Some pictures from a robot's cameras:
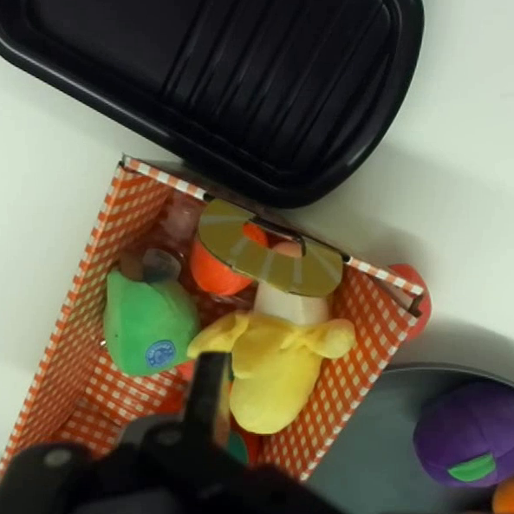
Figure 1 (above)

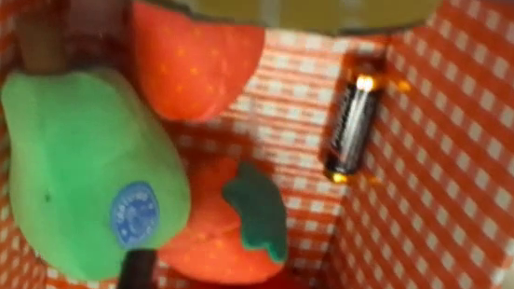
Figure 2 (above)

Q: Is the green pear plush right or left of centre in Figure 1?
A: Left
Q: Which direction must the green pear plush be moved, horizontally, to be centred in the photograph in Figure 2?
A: Right
